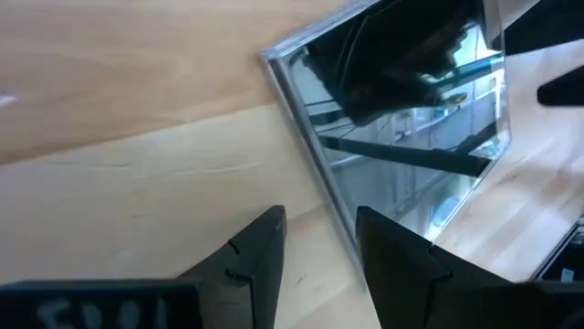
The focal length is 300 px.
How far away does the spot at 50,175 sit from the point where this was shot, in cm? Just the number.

8.5

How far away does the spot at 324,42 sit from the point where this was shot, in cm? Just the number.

12.6

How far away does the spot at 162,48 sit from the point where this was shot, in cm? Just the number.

9.4

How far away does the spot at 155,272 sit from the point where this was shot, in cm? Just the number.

10.5

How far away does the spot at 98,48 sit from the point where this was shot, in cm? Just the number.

8.4

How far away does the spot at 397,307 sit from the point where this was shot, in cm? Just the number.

7.3

